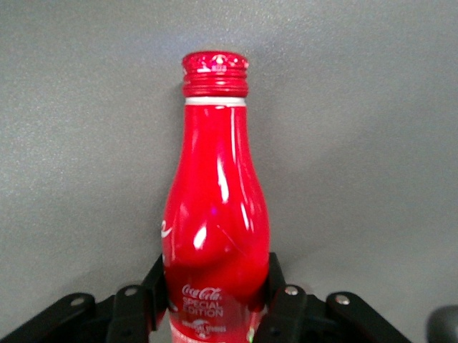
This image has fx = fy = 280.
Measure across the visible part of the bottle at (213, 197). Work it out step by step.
True size ≈ 4.1 cm
Edges: (168, 197), (263, 197)
Apparent size = 263 - 168 = 95 px
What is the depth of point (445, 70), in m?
0.155
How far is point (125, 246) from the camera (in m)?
0.152
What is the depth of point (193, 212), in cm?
10.9
